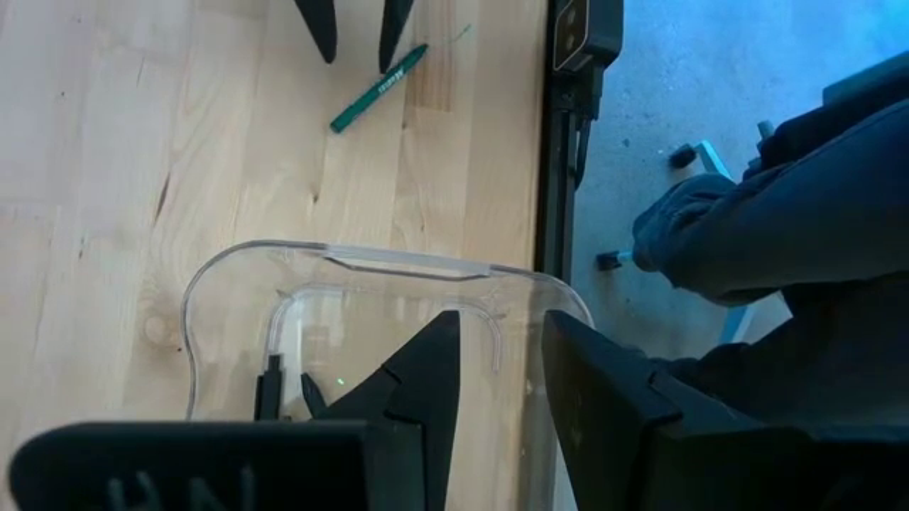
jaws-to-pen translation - 0.049 m to the left / 0.071 m up / 0.241 m forward
